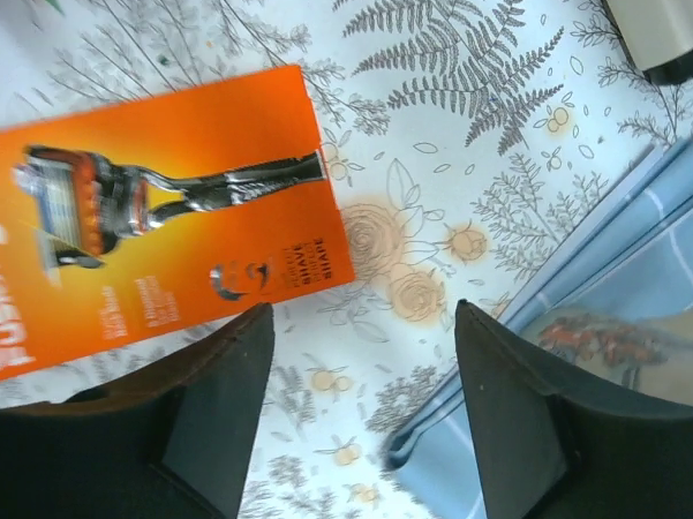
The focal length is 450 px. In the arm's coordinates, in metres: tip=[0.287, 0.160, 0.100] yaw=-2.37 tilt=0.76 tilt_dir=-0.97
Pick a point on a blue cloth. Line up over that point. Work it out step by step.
Blue cloth: at (653, 250)
Going straight down, the gripper lands at: (344, 280)
Error right in the image ≈ 0.179 m
Error up in the image ≈ 0.009 m
Image right, in the arm's axes = (cos(yaw), sin(yaw)) = (cos(-2.37), sin(-2.37)) = (-0.717, -0.697)
Image up, in the arm's axes = (-sin(yaw), cos(yaw)) = (0.697, -0.717)
Move = error right × image right + error up × image up = 0.179 × (-0.717, -0.697) + 0.009 × (0.697, -0.717) = (-0.122, -0.131) m
Goal = tip + move = (0.287, 0.160) + (-0.122, -0.131) = (0.165, 0.029) m
Distance to move = √((-0.122)² + (-0.131)²) = 0.179 m
Already lined up (within 0.02 m)? 0.179 ≥ 0.02, so no
